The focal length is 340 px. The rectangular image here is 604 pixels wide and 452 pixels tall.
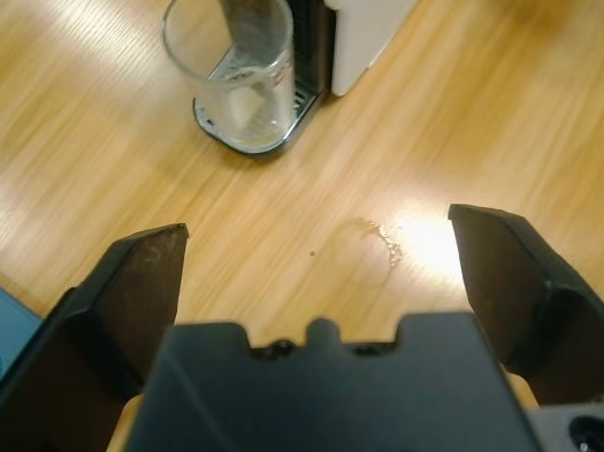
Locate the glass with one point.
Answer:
[232,63]

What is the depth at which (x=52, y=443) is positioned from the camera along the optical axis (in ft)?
0.206

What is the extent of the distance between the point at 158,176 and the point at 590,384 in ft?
0.997

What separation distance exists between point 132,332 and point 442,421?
0.244 ft

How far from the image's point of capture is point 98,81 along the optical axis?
0.321 metres

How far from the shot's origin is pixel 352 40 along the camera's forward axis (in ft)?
0.815

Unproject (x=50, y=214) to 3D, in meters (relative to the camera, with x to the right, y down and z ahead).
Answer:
(-0.210, -0.009, 0.291)

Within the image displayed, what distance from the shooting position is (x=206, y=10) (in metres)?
0.224

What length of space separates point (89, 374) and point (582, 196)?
1.190 ft

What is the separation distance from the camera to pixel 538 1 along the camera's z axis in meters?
0.336

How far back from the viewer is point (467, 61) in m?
0.321

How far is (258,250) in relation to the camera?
0.922 feet

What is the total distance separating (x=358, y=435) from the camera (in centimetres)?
4.0

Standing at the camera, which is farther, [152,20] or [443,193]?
[152,20]

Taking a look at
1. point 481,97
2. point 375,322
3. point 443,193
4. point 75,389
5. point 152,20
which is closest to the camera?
point 75,389

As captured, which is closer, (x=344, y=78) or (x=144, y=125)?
(x=344, y=78)

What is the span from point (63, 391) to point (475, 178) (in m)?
0.308

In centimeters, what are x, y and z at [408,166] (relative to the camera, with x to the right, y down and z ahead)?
(9.3, -5.2, 29.6)
